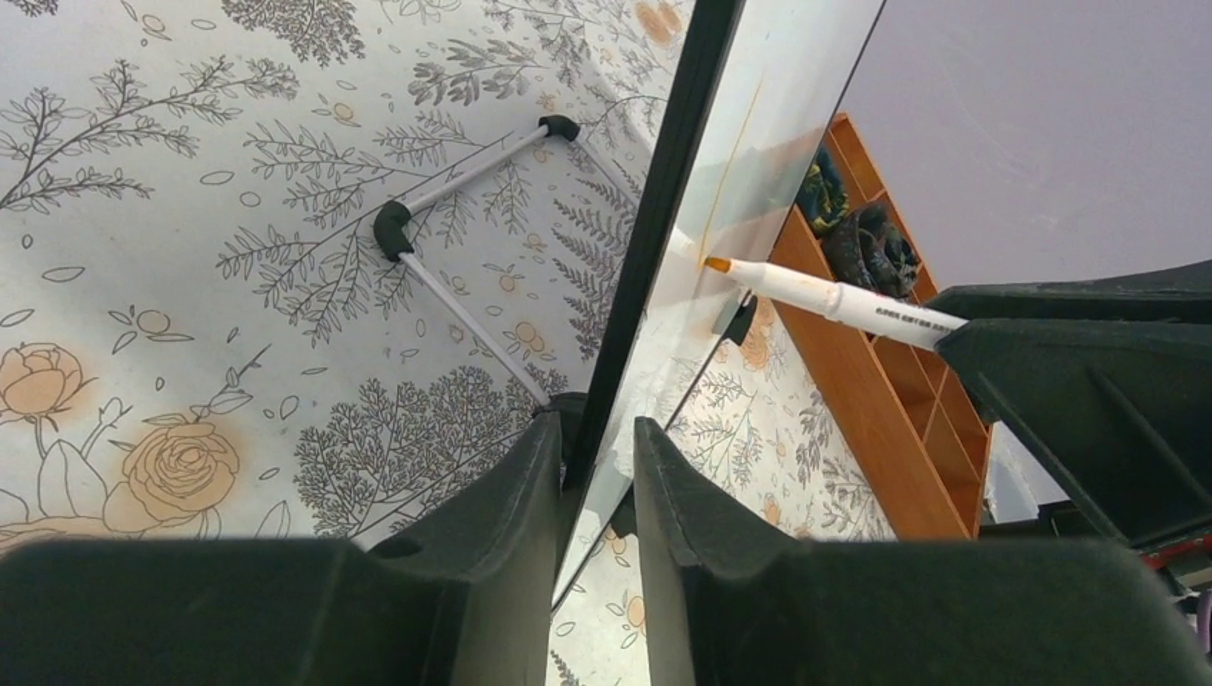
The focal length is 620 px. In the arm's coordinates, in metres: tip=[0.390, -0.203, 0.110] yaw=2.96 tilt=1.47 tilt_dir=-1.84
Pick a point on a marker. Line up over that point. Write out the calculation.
Marker: at (915, 325)
Spot straight below the gripper: (409, 515)
Offset right in the picture ≈ 0.053 m
Offset up in the picture ≈ 0.025 m
Picture right, in the arm's axes = (cos(yaw), sin(yaw)) = (cos(2.96), sin(2.96)) = (-0.984, 0.181)
Picture up, in the arm's axes = (-sin(yaw), cos(yaw)) = (-0.181, -0.984)
Move = offset right × picture right + offset up × picture up = 0.053 × (-0.984, 0.181) + 0.025 × (-0.181, -0.984) = (-0.057, -0.015) m
New position = tip + move = (0.390, -0.203) + (-0.057, -0.015) = (0.333, -0.218) m
Distance to move = √((-0.057)² + (-0.015)²) = 0.059 m
Lined up already (within 0.02 m)? 0.059 ≥ 0.02, so no
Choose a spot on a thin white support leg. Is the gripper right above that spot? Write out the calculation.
Thin white support leg: at (410, 260)
Spot straight below the gripper: (409, 515)
Offset right in the picture ≈ -0.028 m
Offset up in the picture ≈ 0.082 m
Picture right, in the arm's axes = (cos(yaw), sin(yaw)) = (cos(2.96), sin(2.96)) = (-0.984, 0.181)
Picture up, in the arm's axes = (-sin(yaw), cos(yaw)) = (-0.181, -0.984)
Move = offset right × picture right + offset up × picture up = -0.028 × (-0.984, 0.181) + 0.082 × (-0.181, -0.984) = (0.013, -0.086) m
New position = tip + move = (0.390, -0.203) + (0.013, -0.086) = (0.403, -0.289) m
Distance to move = √(0.013² + (-0.086)²) = 0.087 m
Lined up (within 0.02 m)? 0.087 ≥ 0.02, so no
